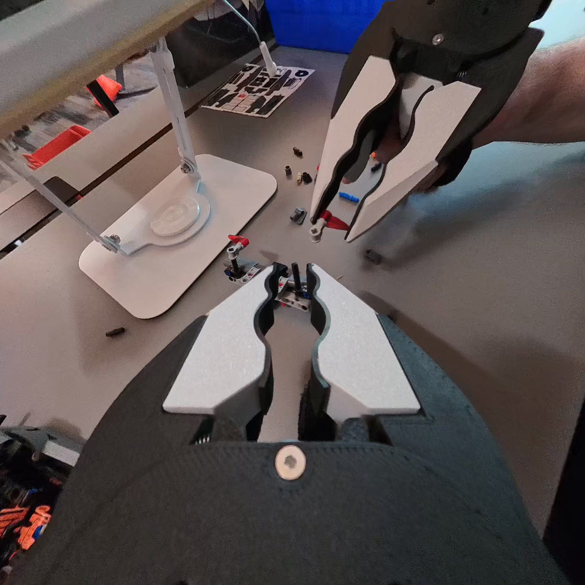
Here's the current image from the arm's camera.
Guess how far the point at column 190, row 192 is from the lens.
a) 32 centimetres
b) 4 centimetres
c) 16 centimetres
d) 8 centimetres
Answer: a) 32 centimetres
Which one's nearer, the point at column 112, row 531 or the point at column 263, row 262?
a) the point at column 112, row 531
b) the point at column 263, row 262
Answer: a) the point at column 112, row 531
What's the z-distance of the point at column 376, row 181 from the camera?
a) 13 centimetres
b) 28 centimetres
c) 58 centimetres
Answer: b) 28 centimetres
